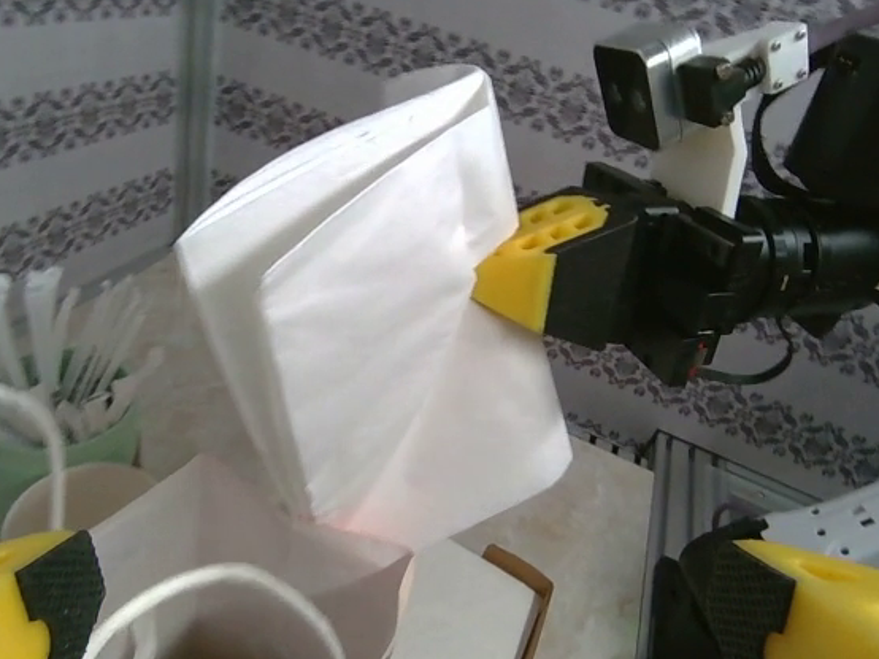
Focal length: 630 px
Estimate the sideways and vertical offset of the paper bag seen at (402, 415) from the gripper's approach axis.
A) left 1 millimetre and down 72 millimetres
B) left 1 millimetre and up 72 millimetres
A
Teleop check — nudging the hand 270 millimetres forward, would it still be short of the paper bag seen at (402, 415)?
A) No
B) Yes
A
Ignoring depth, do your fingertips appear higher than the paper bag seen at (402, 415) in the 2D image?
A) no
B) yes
A
